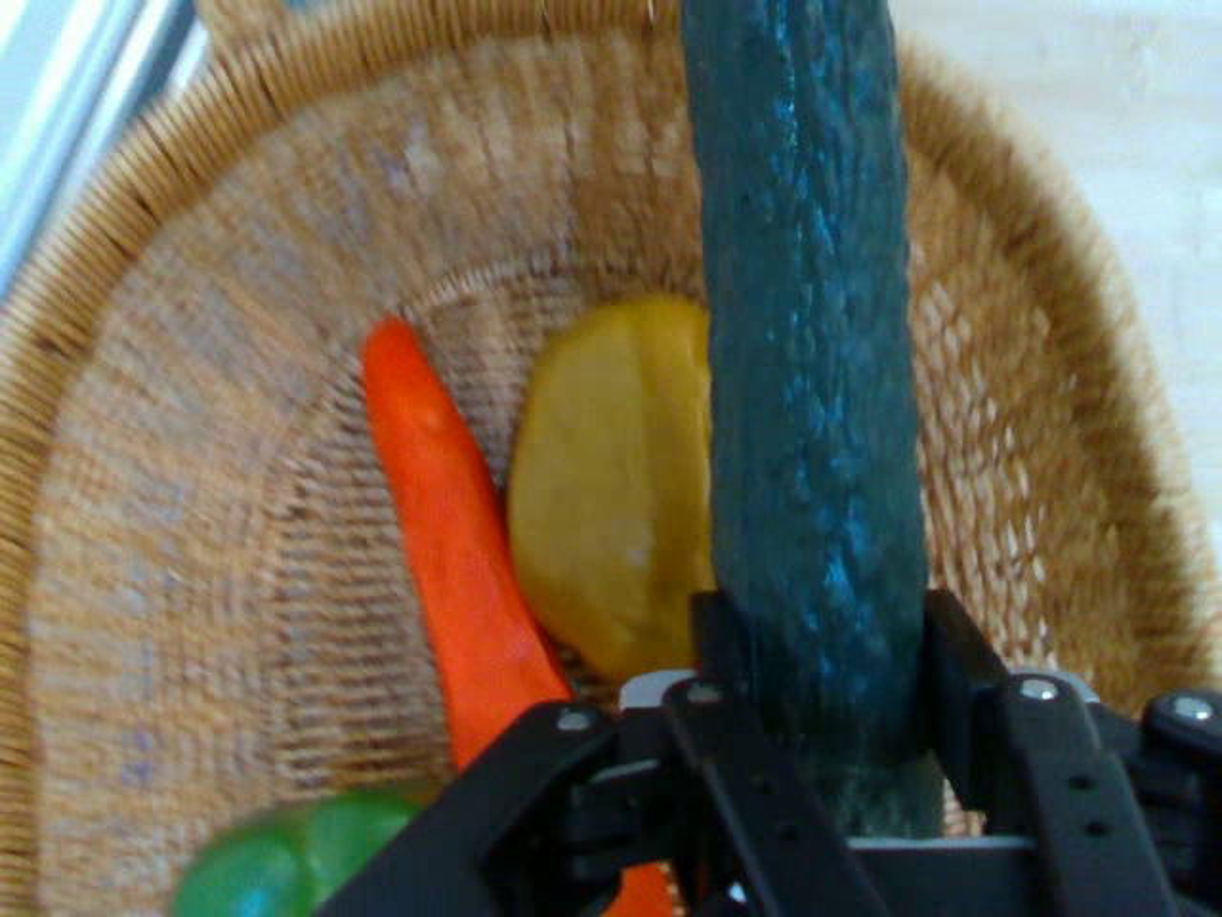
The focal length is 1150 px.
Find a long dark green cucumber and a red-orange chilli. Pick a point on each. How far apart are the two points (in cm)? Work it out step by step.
Long dark green cucumber: pixel (812, 384), depth: about 16.3 cm
Red-orange chilli: pixel (457, 553), depth: about 28.4 cm
Gap across the image: about 7.5 cm
Depth gap = 28.4 - 16.3 = 12.1 cm
Total distance = sqrt(gap across the image^2 + depth gap^2) = sqrt(7.5^2 + 12.1^2) = 14.2 cm
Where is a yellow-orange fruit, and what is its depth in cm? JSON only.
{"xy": [602, 476], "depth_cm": 26.2}
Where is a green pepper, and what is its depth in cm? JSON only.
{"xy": [289, 858], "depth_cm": 22.2}
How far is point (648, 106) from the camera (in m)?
0.301
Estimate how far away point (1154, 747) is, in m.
0.139
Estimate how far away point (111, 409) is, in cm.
29.6
